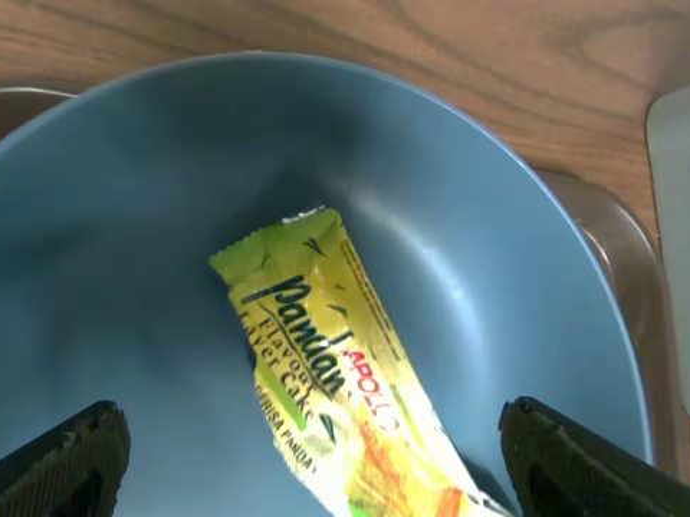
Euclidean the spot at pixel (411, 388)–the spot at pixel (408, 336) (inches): 1.1
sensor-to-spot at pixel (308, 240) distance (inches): 5.8
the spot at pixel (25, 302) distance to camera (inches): 4.5
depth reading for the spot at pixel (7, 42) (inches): 5.5
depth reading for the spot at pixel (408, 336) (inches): 6.9
